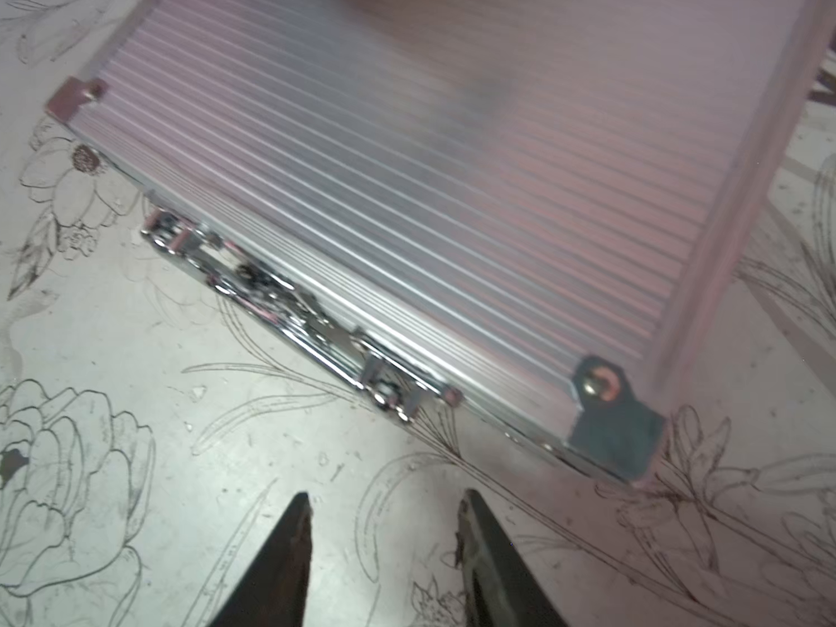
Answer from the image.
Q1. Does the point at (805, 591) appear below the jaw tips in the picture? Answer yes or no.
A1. yes

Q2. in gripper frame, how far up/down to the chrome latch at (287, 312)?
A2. up 26 millimeters

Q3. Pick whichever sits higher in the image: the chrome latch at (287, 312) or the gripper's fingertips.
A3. the chrome latch at (287, 312)

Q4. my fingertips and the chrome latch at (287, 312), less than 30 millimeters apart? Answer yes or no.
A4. no

